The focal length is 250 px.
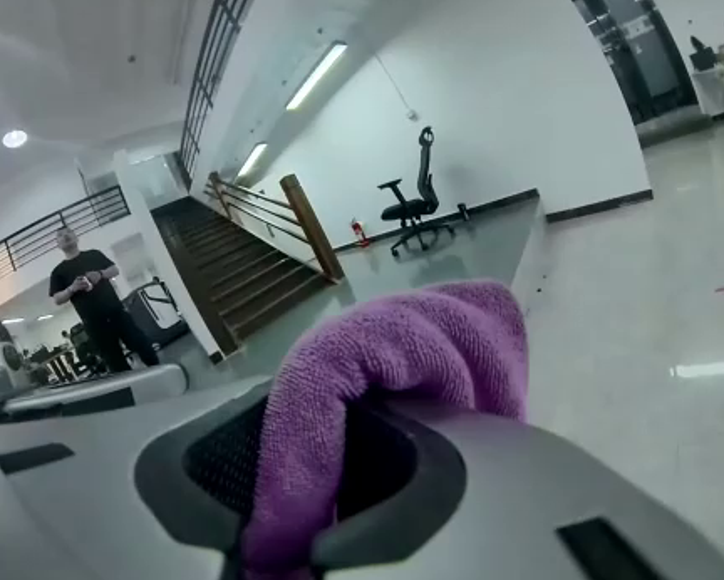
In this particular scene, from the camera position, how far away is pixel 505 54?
1566 millimetres

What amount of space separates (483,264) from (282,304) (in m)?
1.800

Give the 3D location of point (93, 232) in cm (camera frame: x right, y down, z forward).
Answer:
(-565.0, -104.6, 342.7)

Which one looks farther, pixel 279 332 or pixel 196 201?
pixel 196 201

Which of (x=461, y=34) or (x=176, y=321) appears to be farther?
(x=176, y=321)

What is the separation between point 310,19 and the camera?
1.599 m

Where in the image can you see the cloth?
(408, 347)

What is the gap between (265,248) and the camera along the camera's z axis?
10.556 ft

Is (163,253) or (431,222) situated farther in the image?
(431,222)

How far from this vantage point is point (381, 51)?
2.099m

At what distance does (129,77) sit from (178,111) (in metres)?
1.575

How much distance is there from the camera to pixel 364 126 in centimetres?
282.1

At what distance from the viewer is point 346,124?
116.34 inches

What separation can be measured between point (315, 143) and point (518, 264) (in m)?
3.336

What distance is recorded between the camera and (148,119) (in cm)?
389.9

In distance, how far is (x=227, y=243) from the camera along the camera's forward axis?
3.300 m

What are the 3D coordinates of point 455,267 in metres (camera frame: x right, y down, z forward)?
(0.656, -0.148, 1.777)

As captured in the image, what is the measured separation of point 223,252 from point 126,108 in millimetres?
5104
